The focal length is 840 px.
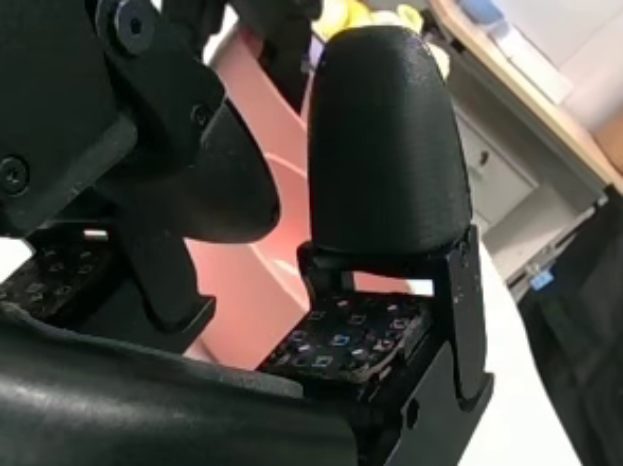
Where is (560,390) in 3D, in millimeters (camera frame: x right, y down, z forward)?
(310, 197, 1022)

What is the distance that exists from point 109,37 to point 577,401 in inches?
39.10

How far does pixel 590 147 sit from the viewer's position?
190.1 cm

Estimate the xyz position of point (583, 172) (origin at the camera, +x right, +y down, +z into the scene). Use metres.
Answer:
(0.635, -0.141, 1.907)

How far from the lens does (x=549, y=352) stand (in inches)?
41.90

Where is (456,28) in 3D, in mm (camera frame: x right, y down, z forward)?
(294, -413, 1673)

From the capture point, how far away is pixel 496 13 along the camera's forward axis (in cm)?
181.7

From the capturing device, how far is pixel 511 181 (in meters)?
1.908

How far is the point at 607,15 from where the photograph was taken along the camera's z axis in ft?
6.534

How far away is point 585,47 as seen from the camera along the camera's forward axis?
79.58 inches

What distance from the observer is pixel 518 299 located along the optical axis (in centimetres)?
114.4

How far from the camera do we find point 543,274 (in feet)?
3.730

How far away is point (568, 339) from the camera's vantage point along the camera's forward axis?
3.460 feet
